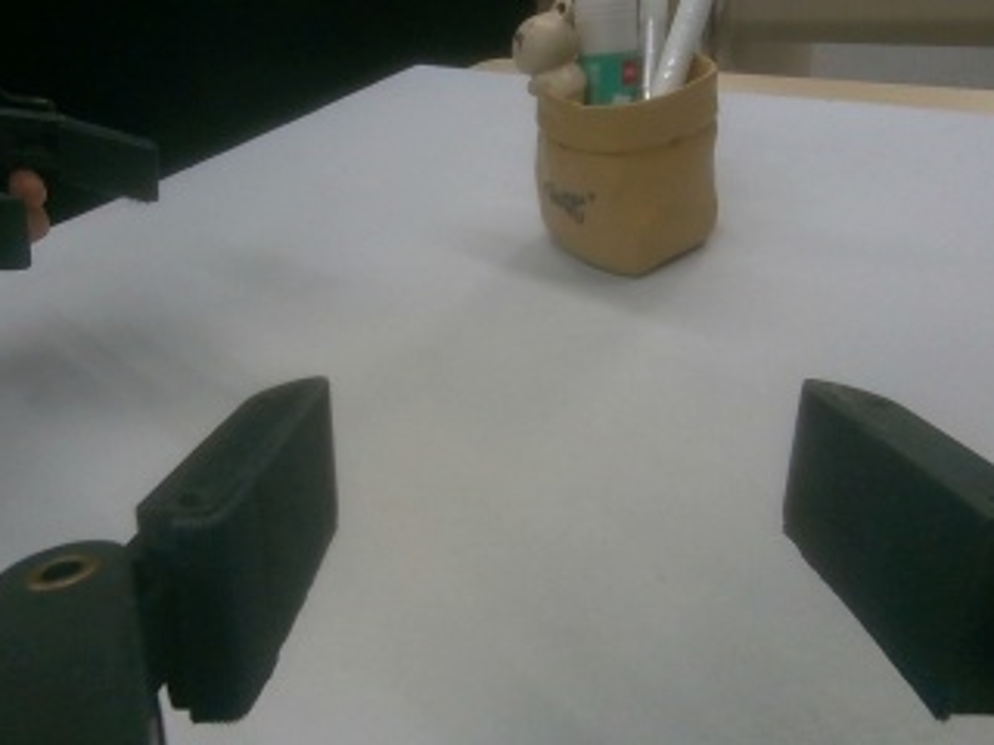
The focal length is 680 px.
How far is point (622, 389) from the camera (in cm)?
24.5
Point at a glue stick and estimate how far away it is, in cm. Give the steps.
Position in the image: (607, 88)
Opposite edges: (580, 53), (639, 50)
Size in pixels = sqrt((639 - 580)^2 + (53 - 50)^2) = 59 px
Physical size ≈ 2.5 cm
Depth = focal length * physical size / size in pixels = 680 * 2.5 / 59 = 28.8 cm
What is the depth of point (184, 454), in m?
0.258
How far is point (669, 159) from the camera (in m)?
0.269
